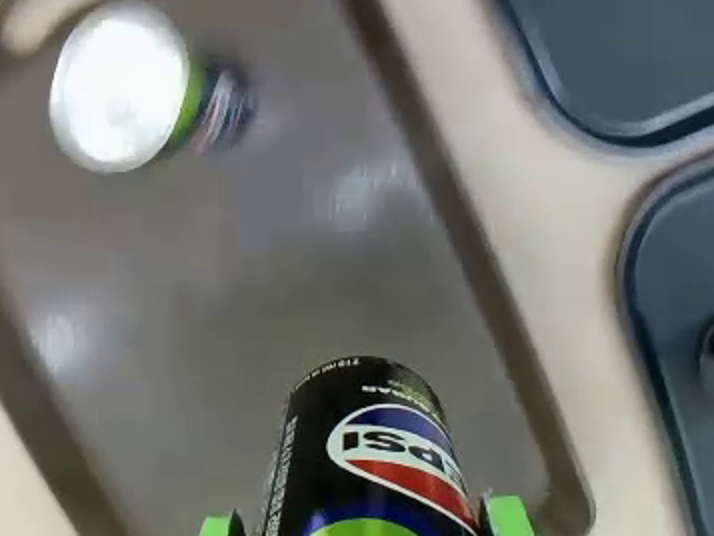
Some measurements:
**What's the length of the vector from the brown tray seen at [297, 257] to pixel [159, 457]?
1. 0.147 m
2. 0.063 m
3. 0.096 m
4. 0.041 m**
1.

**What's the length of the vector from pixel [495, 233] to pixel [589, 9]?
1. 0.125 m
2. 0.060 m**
1.

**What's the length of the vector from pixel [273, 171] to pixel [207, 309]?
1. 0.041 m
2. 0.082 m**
2.

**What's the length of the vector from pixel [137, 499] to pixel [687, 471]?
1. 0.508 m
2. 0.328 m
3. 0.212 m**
2.

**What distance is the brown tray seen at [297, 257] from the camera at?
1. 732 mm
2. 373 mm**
2.

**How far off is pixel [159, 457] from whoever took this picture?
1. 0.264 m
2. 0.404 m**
2.

